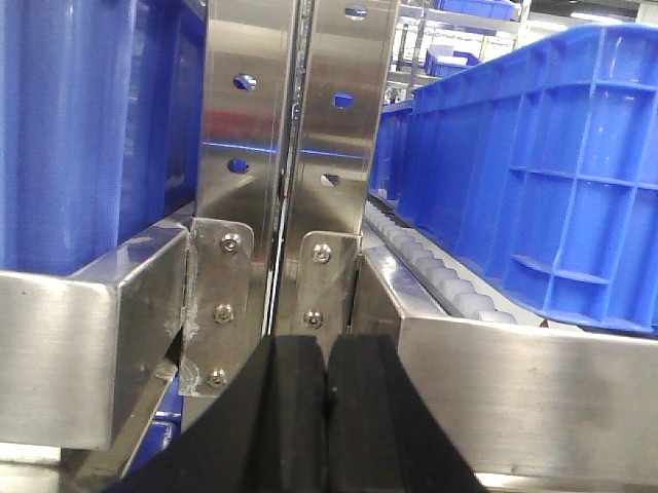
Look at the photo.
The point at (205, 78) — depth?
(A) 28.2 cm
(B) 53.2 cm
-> (A) 28.2 cm
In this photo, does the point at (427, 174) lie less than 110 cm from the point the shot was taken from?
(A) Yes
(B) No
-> (A) Yes
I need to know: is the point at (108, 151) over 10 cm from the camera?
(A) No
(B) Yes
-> (B) Yes
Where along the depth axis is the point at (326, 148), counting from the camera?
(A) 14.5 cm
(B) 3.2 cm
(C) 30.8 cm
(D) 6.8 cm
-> (C) 30.8 cm
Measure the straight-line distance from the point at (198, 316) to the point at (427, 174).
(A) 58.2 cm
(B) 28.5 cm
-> (B) 28.5 cm
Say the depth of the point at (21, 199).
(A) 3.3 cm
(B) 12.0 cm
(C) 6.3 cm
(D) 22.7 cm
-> (D) 22.7 cm
